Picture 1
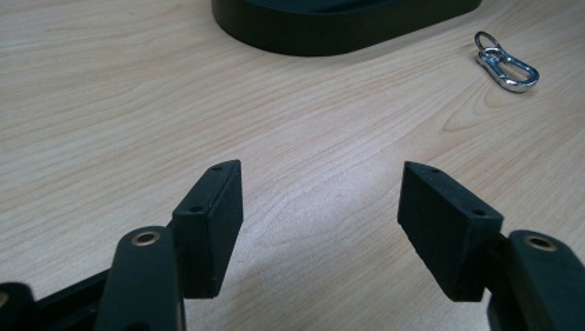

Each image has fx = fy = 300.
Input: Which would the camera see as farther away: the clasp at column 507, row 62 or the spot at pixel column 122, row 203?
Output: the clasp at column 507, row 62
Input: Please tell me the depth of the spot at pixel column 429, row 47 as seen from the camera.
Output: ~9.4 inches
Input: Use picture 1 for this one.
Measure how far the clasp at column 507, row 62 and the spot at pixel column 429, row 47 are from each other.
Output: ~2.2 inches
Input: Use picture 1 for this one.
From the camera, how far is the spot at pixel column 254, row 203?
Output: ~5.4 inches
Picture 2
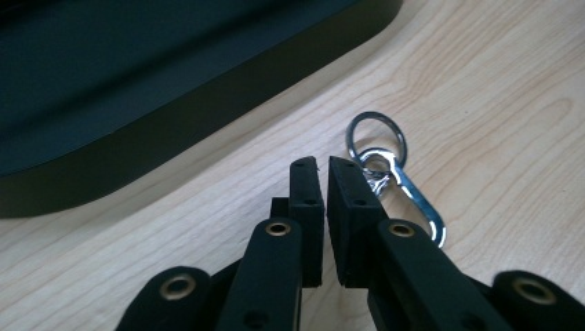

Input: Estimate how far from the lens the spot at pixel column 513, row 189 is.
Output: ~4.9 inches
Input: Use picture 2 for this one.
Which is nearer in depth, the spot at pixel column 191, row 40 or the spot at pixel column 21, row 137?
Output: the spot at pixel column 21, row 137
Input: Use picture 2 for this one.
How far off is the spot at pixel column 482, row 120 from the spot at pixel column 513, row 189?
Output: ~1.4 inches
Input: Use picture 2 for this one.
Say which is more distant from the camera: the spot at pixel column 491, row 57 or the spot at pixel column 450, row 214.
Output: the spot at pixel column 491, row 57
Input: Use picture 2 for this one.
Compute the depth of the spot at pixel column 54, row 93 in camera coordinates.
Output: ~5.8 inches
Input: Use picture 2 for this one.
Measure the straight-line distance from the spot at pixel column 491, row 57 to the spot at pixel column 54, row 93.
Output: ~9.1 inches
